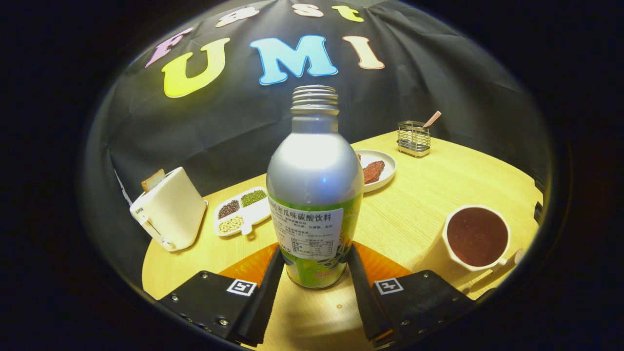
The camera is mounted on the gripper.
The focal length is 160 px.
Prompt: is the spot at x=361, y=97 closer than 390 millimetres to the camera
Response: nope

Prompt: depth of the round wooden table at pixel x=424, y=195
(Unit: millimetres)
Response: 252 millimetres

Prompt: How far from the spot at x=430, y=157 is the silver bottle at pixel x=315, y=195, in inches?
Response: 17.6 inches

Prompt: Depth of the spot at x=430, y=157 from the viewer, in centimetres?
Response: 37.1 centimetres

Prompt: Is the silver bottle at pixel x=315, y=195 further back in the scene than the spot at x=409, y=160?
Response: nope

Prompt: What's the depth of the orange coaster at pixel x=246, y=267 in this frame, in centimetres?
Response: 9.1 centimetres

